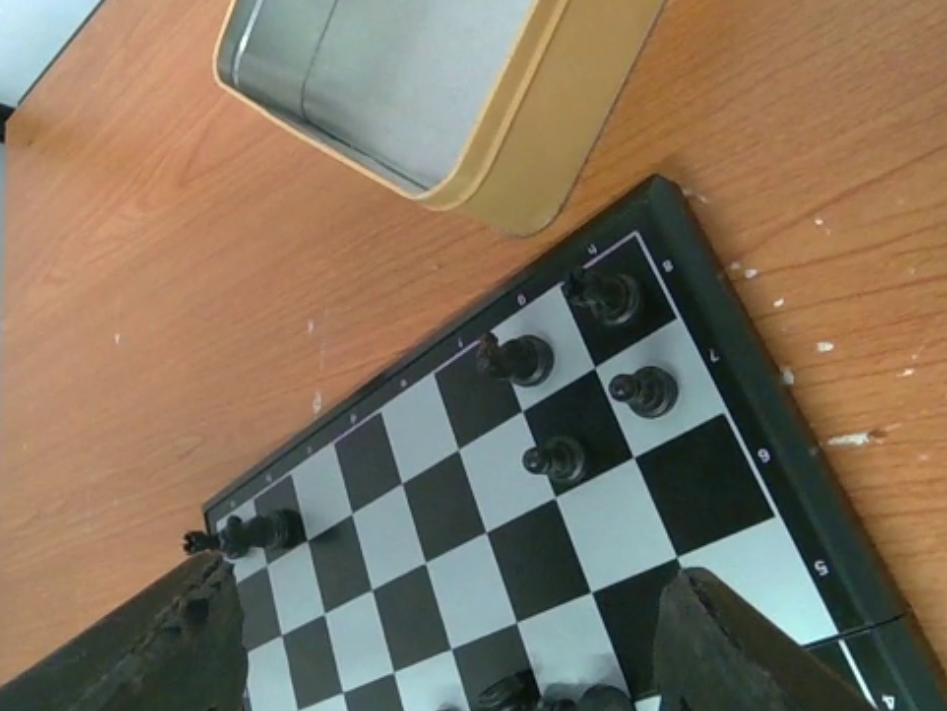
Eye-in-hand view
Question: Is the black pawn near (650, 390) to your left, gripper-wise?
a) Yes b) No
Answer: b

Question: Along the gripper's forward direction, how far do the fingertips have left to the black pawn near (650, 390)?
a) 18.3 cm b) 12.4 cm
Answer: b

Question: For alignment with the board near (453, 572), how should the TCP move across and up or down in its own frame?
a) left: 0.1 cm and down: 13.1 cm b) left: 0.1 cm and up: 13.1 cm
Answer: a

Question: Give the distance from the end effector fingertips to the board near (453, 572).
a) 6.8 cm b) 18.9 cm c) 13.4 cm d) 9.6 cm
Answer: b

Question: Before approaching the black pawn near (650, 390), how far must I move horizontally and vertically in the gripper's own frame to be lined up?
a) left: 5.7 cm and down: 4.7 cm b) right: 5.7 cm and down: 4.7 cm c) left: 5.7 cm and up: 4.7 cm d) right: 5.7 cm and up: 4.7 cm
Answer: b

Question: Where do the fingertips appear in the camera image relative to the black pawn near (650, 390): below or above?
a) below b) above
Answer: a

